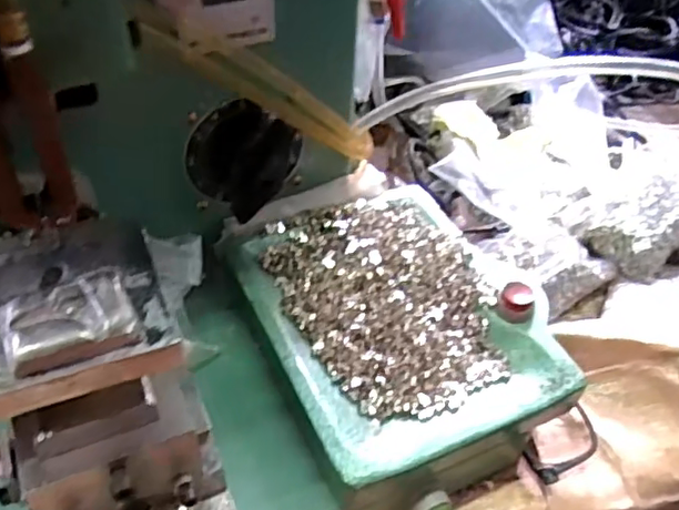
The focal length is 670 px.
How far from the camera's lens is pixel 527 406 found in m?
0.360

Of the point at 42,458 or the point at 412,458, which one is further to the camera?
the point at 412,458

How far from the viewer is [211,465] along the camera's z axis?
0.319m

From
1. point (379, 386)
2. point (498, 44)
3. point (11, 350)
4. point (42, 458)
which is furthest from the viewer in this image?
point (498, 44)

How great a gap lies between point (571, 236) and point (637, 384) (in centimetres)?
13.6

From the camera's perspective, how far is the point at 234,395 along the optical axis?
0.394 m

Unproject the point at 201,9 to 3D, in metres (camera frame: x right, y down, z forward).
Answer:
(-0.071, -0.127, 0.343)

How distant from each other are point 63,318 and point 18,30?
0.108 metres

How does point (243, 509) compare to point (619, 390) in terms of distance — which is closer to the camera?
point (243, 509)

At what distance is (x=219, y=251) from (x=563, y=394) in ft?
0.764

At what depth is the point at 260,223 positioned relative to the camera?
0.453m

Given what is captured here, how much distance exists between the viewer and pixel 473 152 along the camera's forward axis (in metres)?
0.535

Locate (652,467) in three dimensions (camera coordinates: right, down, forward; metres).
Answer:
(0.193, 0.131, 0.410)

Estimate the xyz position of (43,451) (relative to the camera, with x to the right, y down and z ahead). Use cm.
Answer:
(-12.2, 8.1, 27.4)

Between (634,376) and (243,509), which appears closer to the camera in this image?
(243,509)

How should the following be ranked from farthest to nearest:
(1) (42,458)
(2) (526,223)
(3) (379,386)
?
(2) (526,223) > (3) (379,386) > (1) (42,458)

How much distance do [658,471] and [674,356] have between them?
74mm

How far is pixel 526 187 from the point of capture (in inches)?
21.55

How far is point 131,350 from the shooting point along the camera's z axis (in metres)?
0.247

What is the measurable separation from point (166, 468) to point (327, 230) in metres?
0.192

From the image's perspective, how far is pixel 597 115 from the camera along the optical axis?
0.560 m

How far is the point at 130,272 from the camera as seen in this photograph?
27.5 centimetres

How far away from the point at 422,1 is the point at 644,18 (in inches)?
12.56
